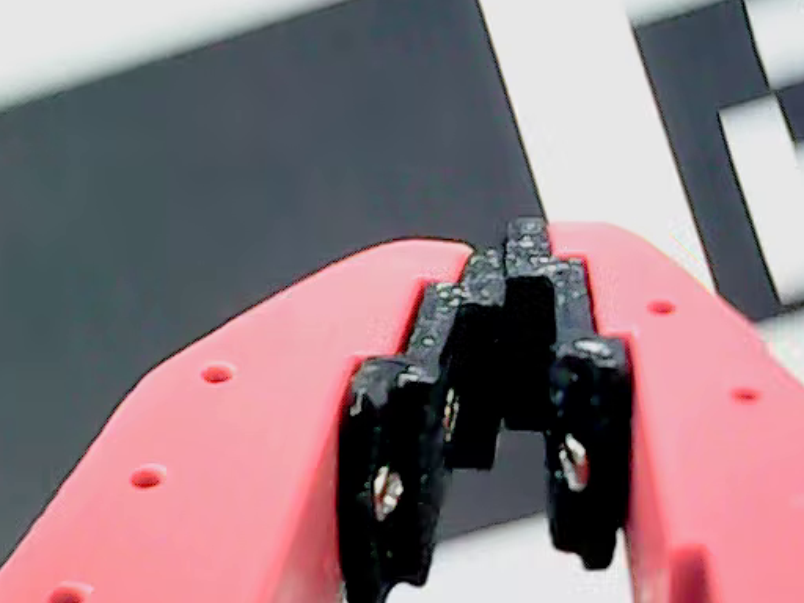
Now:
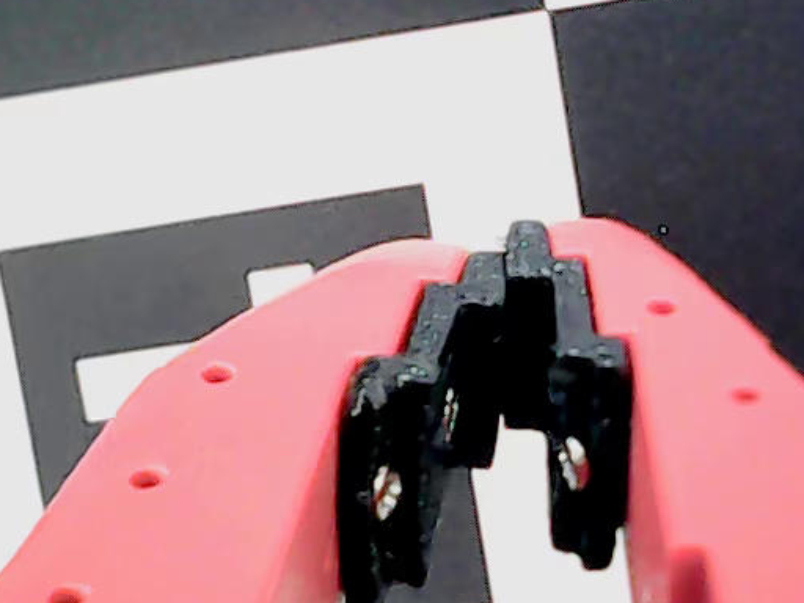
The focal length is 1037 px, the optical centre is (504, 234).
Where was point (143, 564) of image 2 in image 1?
on the gripper
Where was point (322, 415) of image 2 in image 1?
on the gripper
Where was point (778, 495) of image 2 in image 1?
on the gripper
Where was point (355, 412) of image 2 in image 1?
on the gripper
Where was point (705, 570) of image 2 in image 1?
on the gripper
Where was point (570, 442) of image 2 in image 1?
on the gripper
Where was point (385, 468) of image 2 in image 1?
on the gripper
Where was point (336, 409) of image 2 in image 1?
on the gripper
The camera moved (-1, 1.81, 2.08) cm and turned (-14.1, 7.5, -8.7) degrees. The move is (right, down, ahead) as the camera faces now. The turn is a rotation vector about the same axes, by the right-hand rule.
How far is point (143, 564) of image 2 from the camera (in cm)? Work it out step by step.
Same point in image 1: it moves with the camera, so can't triangulate
Depth by eye ~ 6.7 cm
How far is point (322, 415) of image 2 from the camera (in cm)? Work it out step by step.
Same point in image 1: it moves with the camera, so can't triangulate
Depth by eye ~ 8.5 cm
